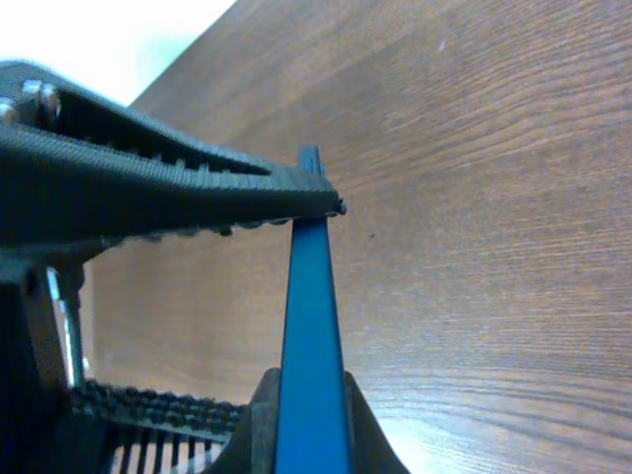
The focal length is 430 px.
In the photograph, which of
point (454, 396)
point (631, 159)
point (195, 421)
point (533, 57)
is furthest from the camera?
point (454, 396)

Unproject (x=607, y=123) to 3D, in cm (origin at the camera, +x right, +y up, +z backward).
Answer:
(14.9, 5.8, -21.5)

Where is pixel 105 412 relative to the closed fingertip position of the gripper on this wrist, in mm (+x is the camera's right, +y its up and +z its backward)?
(-67, -21, -40)

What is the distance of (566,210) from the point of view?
227mm

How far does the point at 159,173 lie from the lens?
0.243ft

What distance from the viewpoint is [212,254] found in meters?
0.495

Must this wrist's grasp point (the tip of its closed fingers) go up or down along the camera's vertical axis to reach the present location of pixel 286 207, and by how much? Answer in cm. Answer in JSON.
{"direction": "up", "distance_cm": 4.1}

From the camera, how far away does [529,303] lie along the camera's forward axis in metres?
0.239

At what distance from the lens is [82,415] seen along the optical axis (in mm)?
133

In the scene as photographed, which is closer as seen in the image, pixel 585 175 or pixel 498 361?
pixel 585 175

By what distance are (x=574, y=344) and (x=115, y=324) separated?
694 millimetres

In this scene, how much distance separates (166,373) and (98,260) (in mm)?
332

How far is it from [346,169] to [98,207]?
0.289m

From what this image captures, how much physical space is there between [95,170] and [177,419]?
0.097m

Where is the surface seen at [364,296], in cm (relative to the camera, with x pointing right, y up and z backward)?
(3.7, -4.6, -32.8)

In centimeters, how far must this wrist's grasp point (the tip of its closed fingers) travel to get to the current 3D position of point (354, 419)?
2.8

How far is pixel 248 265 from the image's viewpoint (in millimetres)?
441

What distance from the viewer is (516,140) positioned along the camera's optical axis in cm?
24.7

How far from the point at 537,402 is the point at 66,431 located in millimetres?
227

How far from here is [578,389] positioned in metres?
0.220

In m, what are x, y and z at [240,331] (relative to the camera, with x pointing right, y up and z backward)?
(-0.079, -0.099, -0.449)

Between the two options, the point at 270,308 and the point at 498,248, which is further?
the point at 270,308

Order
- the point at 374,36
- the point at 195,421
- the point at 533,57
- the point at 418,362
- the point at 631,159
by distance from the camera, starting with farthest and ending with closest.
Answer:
the point at 374,36, the point at 418,362, the point at 533,57, the point at 631,159, the point at 195,421

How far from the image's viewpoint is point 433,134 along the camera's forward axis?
288 millimetres

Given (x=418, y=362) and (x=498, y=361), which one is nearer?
(x=498, y=361)

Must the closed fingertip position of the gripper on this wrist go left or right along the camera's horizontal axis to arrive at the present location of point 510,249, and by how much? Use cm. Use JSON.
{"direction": "right", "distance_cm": 11.3}

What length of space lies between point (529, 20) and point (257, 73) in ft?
0.902
